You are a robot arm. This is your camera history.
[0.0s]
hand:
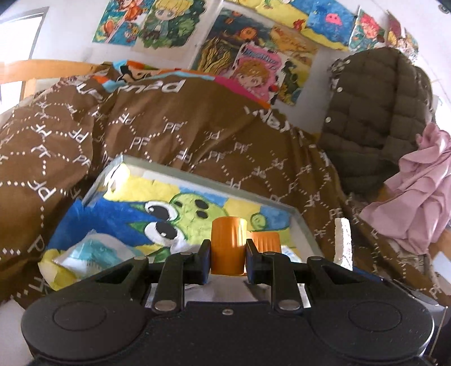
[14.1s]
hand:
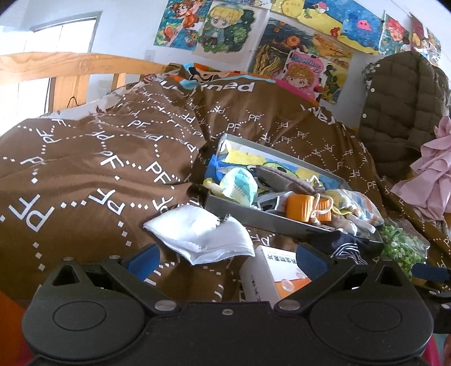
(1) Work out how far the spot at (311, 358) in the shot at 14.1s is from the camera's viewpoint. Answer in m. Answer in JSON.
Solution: {"value_m": 0.037}
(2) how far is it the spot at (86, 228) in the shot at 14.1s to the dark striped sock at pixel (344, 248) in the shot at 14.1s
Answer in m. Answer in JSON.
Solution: {"value_m": 0.343}
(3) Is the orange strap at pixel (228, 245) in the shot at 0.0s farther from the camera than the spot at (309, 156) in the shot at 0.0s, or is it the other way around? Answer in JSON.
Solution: {"value": "spot at (309, 156) in the shot at 0.0s"}
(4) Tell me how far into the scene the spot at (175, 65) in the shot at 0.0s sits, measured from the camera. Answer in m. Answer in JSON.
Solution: {"value_m": 0.822}
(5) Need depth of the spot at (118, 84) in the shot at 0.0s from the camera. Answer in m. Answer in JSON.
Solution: {"value_m": 0.573}
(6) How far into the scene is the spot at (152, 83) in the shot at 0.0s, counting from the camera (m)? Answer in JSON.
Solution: {"value_m": 0.499}
